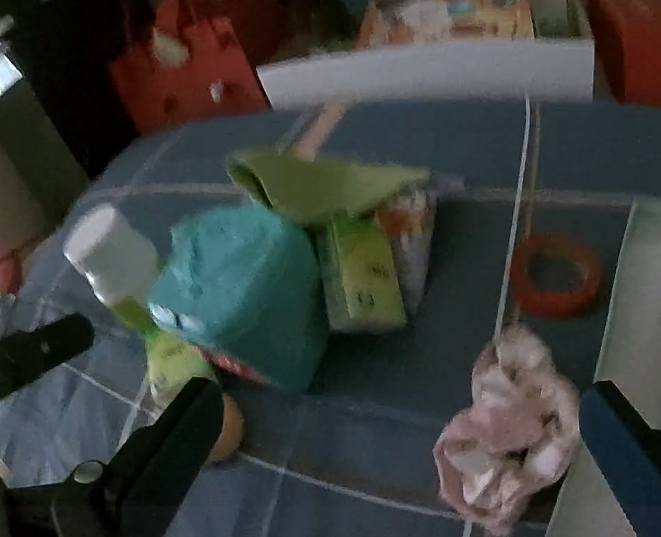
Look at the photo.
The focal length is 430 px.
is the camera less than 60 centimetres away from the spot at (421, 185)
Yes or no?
yes
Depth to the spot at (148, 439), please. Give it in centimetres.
8.1 centimetres
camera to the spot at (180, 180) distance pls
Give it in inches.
17.7 inches
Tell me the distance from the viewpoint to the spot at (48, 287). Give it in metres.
0.414 metres
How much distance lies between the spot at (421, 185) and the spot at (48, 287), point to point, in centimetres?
41.6 centimetres
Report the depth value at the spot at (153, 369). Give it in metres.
0.270 metres
